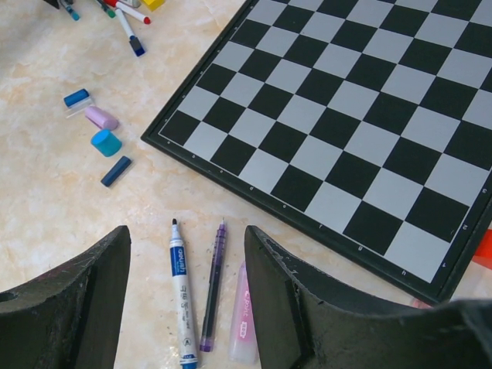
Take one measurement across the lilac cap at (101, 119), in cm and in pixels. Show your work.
True size ≈ 4.4 cm
Opposite edges: (85, 108), (114, 128)
Apparent size = √((114 − 85)² + (128 − 108)²) = 35 px
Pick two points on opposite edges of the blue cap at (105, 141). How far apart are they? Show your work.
True size ≈ 3.1 cm
Opposite edges: (97, 133), (115, 152)
Apparent size = √((115 − 97)² + (152 − 133)²) = 26 px
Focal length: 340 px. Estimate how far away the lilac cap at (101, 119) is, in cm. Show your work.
Depth = focal length × true size ÷ apparent size = 340 × 4.4 ÷ 35 = 42.7 cm
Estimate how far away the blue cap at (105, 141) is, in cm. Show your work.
Depth = focal length × true size ÷ apparent size = 340 × 3.1 ÷ 26 = 40.5 cm
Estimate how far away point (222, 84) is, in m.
0.38
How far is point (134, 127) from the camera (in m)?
0.41
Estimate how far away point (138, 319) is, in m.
0.32
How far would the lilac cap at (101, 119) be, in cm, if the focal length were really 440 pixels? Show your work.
Depth = focal length × true size ÷ apparent size = 440 × 4.4 ÷ 35 = 55.3 cm
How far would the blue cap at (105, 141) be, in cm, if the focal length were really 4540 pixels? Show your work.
Depth = focal length × true size ÷ apparent size = 4540 × 3.1 ÷ 26 = 541.3 cm
